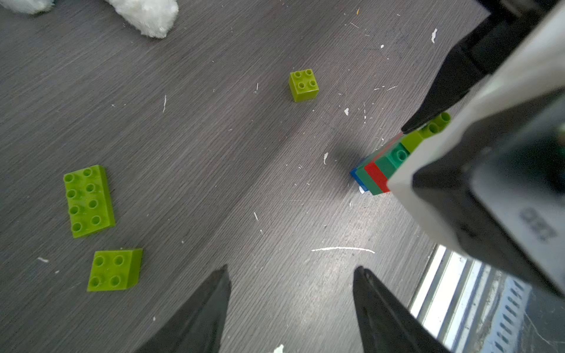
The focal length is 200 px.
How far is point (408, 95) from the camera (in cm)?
30.4
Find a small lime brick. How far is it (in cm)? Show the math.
Position in the image: (303, 84)
Opposite edges: (290, 88), (316, 82)
Size in pixels = sqrt((316 - 290)^2 + (88 - 82)^2) = 27 px
Physical size: about 3.5 cm
Distance from the camera = focal length * physical size / size in pixels = 200 * 3.5 / 27 = 25.9 cm
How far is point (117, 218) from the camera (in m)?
0.207
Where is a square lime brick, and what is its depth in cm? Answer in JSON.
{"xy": [114, 270], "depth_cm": 18.0}
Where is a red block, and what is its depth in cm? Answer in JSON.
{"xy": [378, 171], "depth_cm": 18.3}
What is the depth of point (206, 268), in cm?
20.8
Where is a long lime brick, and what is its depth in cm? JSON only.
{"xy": [89, 202], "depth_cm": 19.5}
